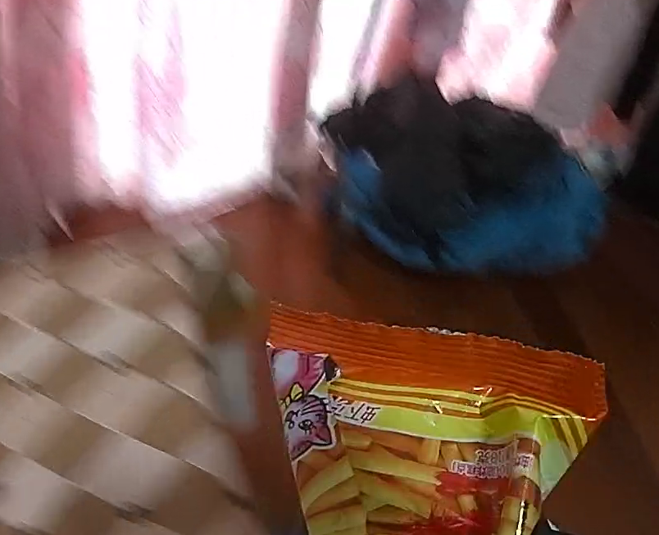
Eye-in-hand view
**Let me know the depth of the snack bag at column 423, row 510. Report lengths in centimeters. Number only.**
7.9

**Check: the spot at pixel column 488, row 266 nearer than 50 cm to camera? Reply YES or NO.**
NO.

**From the camera, how far is the spot at pixel column 265, row 470, in centimeters? Number only.**
76.2

**Relative to the spot at pixel column 70, row 355, how far back does the spot at pixel column 376, row 208 sit, in centimeters? Number only.**
62.1

